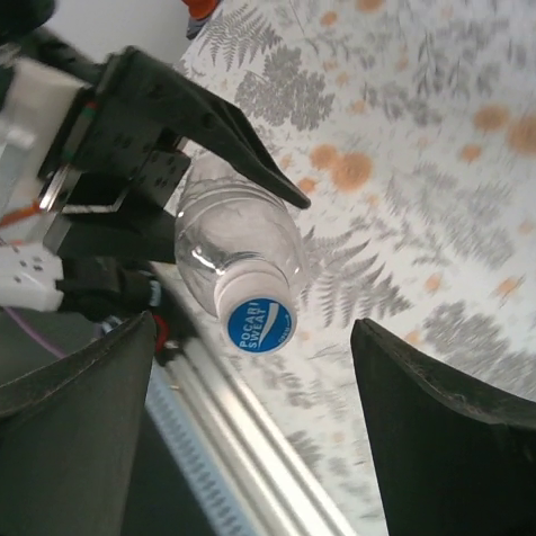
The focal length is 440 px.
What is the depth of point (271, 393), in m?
0.48
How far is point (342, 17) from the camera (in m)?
0.54
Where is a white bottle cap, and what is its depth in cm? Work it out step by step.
Pixel: (253, 303)
Edge pixels: (241, 261), (267, 351)
Span in pixels = √((267 − 241)² + (351 − 261)²) = 94 px
Physical span ≈ 3.8 cm
Depth = focal length × physical span ÷ span in pixels = 440 × 3.8 ÷ 94 = 17.8 cm
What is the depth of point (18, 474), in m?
0.07
